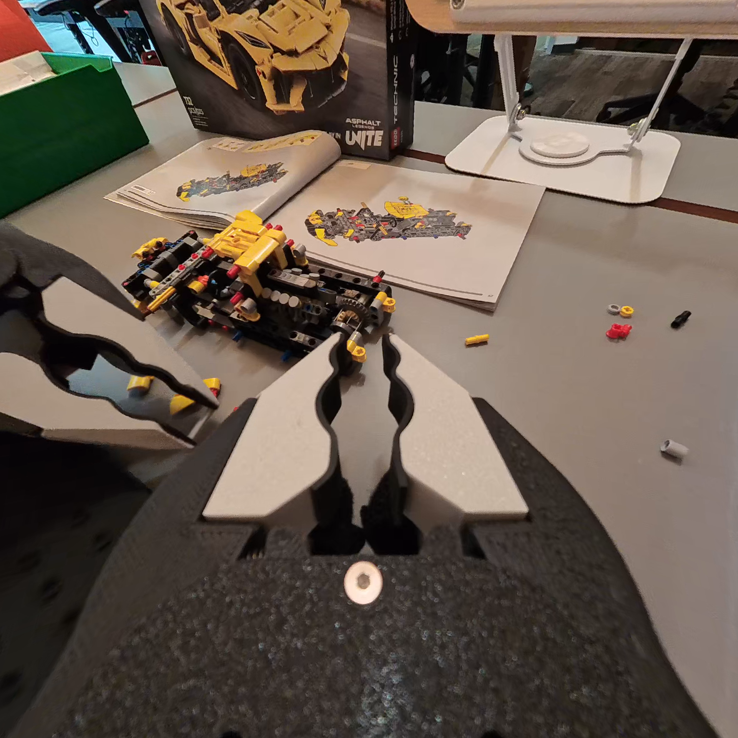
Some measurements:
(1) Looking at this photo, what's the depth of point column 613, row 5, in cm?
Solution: Around 21.2 cm.
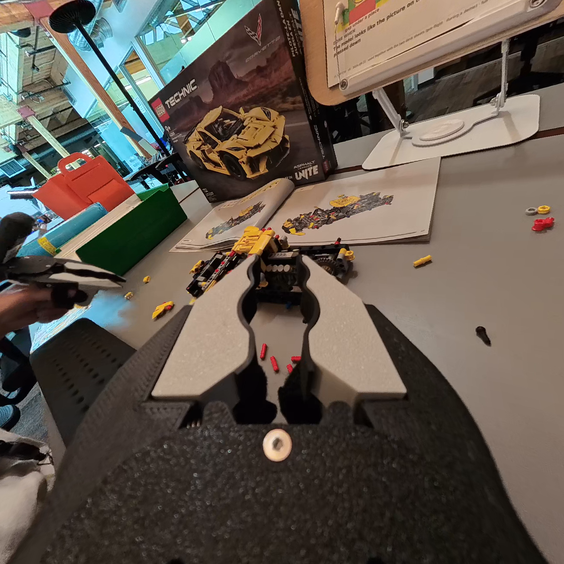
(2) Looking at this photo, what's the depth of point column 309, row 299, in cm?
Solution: Around 10.2 cm.
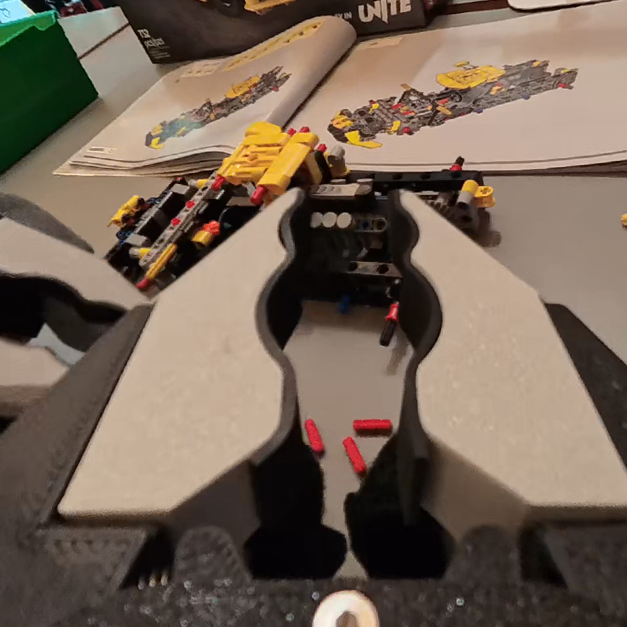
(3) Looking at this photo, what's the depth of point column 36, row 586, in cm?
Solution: Around 6.3 cm.
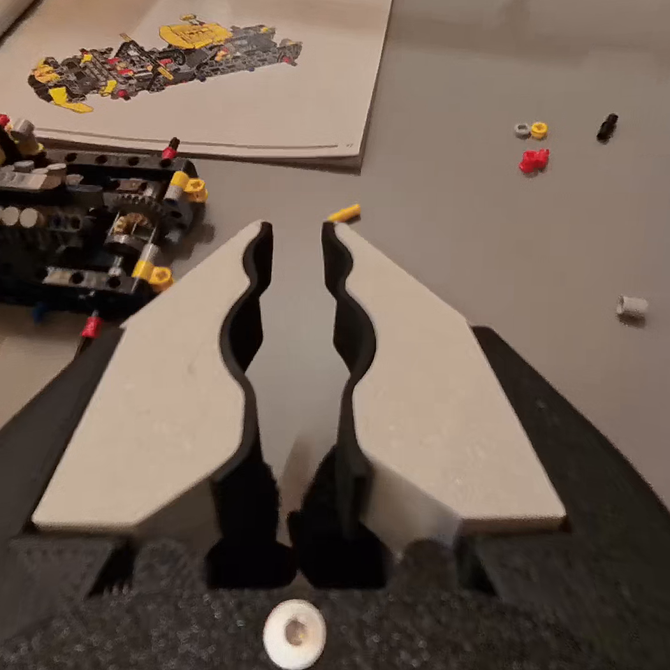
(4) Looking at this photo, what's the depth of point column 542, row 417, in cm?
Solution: Around 8.1 cm.
